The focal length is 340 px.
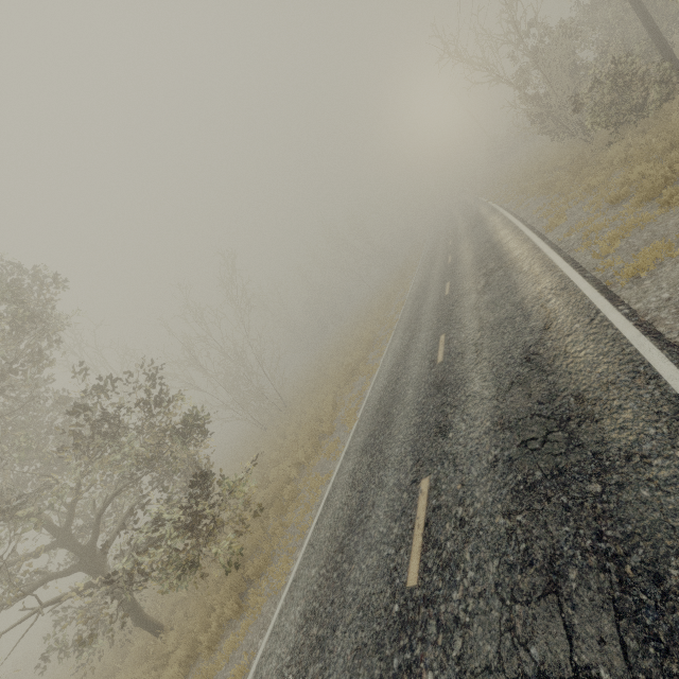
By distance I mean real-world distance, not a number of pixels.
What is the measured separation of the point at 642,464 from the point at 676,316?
2.62m

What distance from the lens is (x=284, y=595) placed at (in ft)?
22.0

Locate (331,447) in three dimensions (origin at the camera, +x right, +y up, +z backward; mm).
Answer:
(-264, -3578, -11281)

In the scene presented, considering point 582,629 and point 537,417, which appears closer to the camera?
point 582,629

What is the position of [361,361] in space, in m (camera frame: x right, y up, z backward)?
(1.18, -1.18, -18.42)

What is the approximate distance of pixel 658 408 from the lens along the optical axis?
376cm

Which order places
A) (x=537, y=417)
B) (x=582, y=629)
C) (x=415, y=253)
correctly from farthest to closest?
1. (x=415, y=253)
2. (x=537, y=417)
3. (x=582, y=629)

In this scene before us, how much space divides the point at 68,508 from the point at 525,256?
50.7ft

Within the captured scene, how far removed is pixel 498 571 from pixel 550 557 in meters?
0.58

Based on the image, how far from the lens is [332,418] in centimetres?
1440

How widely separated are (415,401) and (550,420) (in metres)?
3.99

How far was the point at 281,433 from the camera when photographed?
62.3 feet

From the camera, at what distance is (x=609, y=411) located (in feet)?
13.7

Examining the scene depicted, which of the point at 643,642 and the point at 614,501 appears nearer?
the point at 643,642

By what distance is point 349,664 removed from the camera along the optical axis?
4.20m

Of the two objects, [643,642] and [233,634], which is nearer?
[643,642]

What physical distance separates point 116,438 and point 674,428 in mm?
11125

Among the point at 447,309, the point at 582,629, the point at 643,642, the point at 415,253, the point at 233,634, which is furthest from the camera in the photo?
the point at 415,253

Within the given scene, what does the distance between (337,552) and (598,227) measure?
9.66 m

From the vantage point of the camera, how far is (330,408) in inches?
578

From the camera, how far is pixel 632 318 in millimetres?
5188
